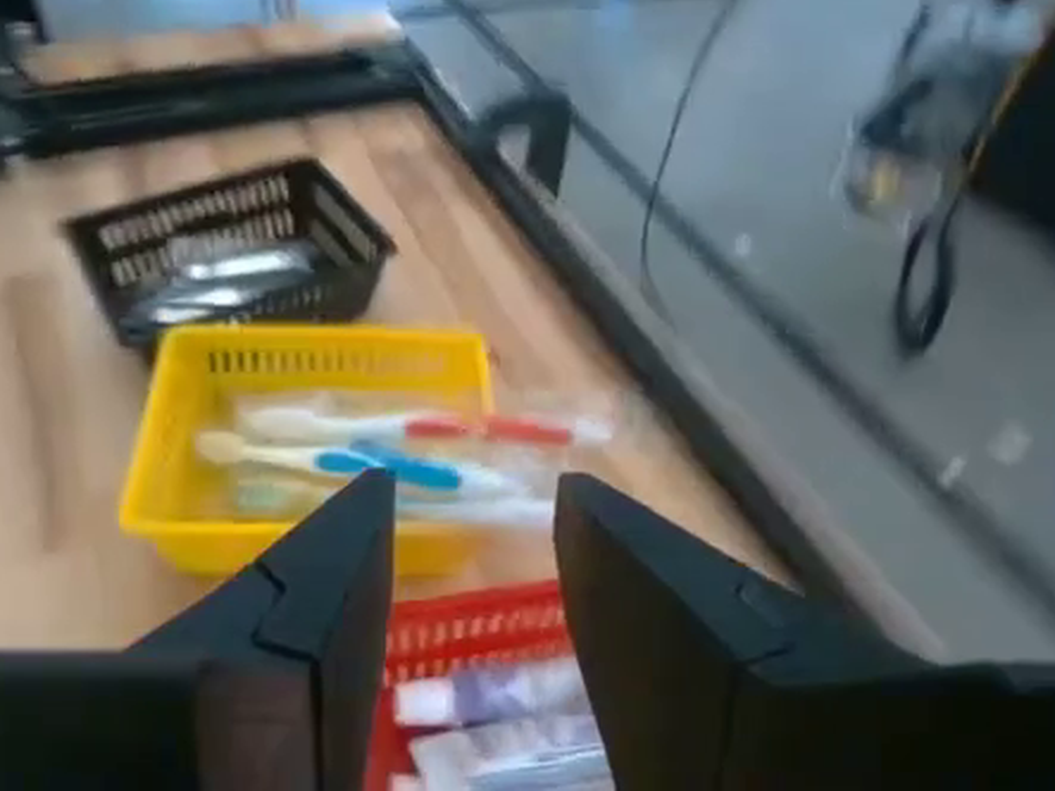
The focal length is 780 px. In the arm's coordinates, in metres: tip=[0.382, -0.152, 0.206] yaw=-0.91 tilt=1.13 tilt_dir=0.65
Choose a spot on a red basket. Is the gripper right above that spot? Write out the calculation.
Red basket: at (501, 625)
Spot straight below the gripper: below the picture
Error right in the picture ~ 0.027 m
Error up in the picture ~ 0.074 m
Picture right, in the arm's axes = (cos(yaw), sin(yaw)) = (cos(-0.91), sin(-0.91)) = (0.614, -0.790)
Picture up, in the arm's axes = (-sin(yaw), cos(yaw)) = (0.790, 0.614)
Move = error right * picture right + error up * picture up = 0.027 * (0.614, -0.790) + 0.074 * (0.790, 0.614) = (0.075, 0.024) m
Target = tip + move = (0.382, -0.152) + (0.075, 0.024) = (0.457, -0.128) m
Distance to move = sqrt(0.075**2 + 0.024**2) = 0.079 m
Lined up (within 0.02 m)? 0.079 >= 0.02, so no
